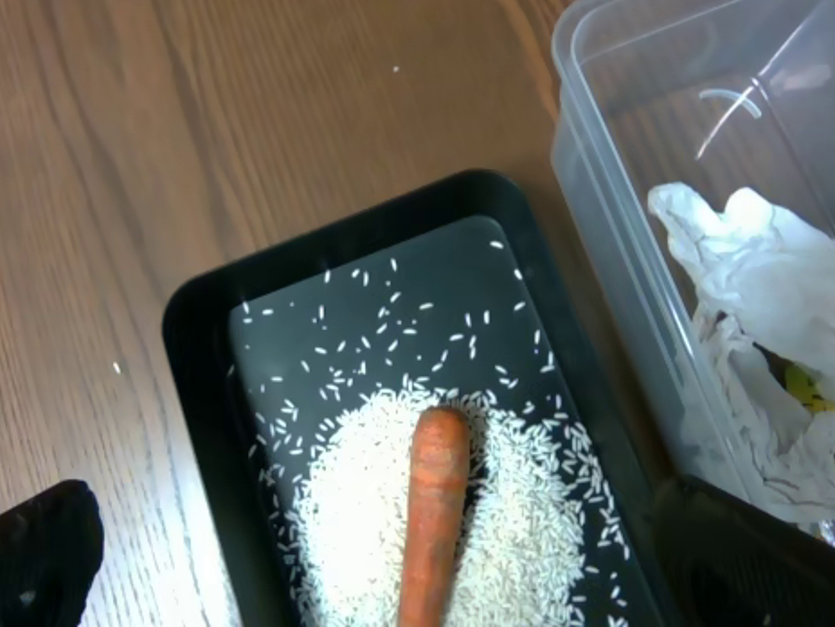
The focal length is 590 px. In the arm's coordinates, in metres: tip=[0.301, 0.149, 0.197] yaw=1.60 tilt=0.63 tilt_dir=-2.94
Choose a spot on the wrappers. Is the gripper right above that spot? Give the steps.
Wrappers: pixel (772, 287)
Going straight down, the gripper lands at: (416, 440)
Error right in the picture ≈ 0.156 m
Error up in the picture ≈ 0.068 m
Picture right, in the arm's axes = (cos(yaw), sin(yaw)) = (cos(1.60), sin(1.60)) = (-0.029, 1.000)
Picture up, in the arm's axes = (-sin(yaw), cos(yaw)) = (-1.000, -0.029)
Move = error right · picture right + error up · picture up = 0.156 · (-0.029, 1.000) + 0.068 · (-1.000, -0.029) = (-0.073, 0.154) m
New position = tip + move = (0.301, 0.149) + (-0.073, 0.154) = (0.228, 0.303) m
Distance to move = √((-0.073)² + 0.154²) = 0.170 m
Lined up (within 0.02 m)? 0.170 ≥ 0.02, so no
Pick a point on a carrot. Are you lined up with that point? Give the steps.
Carrot: pixel (434, 501)
Going straight down, the gripper lands at: (416, 440)
Error right in the picture ≈ 0.008 m
Error up in the picture ≈ -0.027 m
Picture right, in the arm's axes = (cos(yaw), sin(yaw)) = (cos(1.60), sin(1.60)) = (-0.029, 1.000)
Picture up, in the arm's axes = (-sin(yaw), cos(yaw)) = (-1.000, -0.029)
Move = error right · picture right + error up · picture up = 0.008 · (-0.029, 1.000) + (-0.027) · (-1.000, -0.029) = (0.027, 0.009) m
New position = tip + move = (0.301, 0.149) + (0.027, 0.009) = (0.328, 0.158) m
Distance to move = √(0.027² + 0.009²) = 0.028 m
Lined up (within 0.02 m)? 0.028 ≥ 0.02, so no
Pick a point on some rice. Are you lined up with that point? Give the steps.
Rice: pixel (522, 530)
Going straight down, the gripper lands at: (416, 440)
Error right in the picture ≈ 0.050 m
Error up in the picture ≈ -0.042 m
Picture right, in the arm's axes = (cos(yaw), sin(yaw)) = (cos(1.60), sin(1.60)) = (-0.029, 1.000)
Picture up, in the arm's axes = (-sin(yaw), cos(yaw)) = (-1.000, -0.029)
Move = error right · picture right + error up · picture up = 0.050 · (-0.029, 1.000) + (-0.042) · (-1.000, -0.029) = (0.041, 0.051) m
New position = tip + move = (0.301, 0.149) + (0.041, 0.051) = (0.342, 0.200) m
Distance to move = √(0.041² + 0.051²) = 0.065 m
Lined up (within 0.02 m)? 0.065 ≥ 0.02, so no
